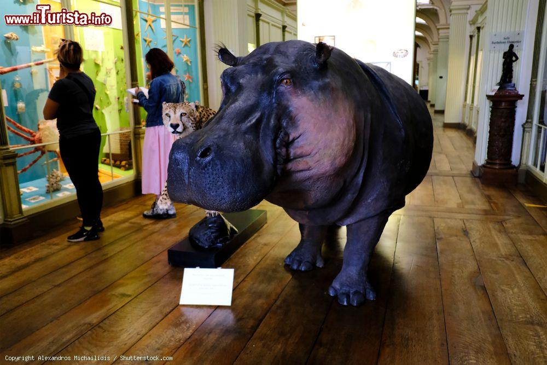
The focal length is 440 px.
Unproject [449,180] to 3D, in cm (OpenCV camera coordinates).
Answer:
(198, -2, 496)

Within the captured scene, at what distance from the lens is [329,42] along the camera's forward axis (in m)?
3.54

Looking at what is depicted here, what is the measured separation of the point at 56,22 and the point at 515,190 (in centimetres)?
455

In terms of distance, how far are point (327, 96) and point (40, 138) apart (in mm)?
2915

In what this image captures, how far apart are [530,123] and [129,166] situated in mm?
4303

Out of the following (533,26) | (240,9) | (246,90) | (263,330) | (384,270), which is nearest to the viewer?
(246,90)

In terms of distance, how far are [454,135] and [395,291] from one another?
822 cm

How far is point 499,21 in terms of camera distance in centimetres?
483

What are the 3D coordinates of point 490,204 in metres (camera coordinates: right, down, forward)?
(1.93, 0.20, 3.93)

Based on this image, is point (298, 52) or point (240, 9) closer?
point (298, 52)

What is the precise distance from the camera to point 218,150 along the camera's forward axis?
1.32 m

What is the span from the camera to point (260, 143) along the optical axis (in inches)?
55.2

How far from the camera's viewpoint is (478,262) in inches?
100

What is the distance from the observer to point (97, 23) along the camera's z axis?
13.3 ft

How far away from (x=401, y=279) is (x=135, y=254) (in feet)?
5.31

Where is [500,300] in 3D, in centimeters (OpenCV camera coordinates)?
(107, 56, 208)

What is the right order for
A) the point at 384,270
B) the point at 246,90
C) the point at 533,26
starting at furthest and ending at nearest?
1. the point at 533,26
2. the point at 384,270
3. the point at 246,90

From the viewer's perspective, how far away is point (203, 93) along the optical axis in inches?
251

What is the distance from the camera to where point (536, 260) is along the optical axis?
256 centimetres

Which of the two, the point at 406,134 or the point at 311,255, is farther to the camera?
the point at 311,255

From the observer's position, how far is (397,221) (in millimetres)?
3398

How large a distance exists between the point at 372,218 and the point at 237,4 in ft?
15.9

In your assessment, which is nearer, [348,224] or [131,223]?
[348,224]
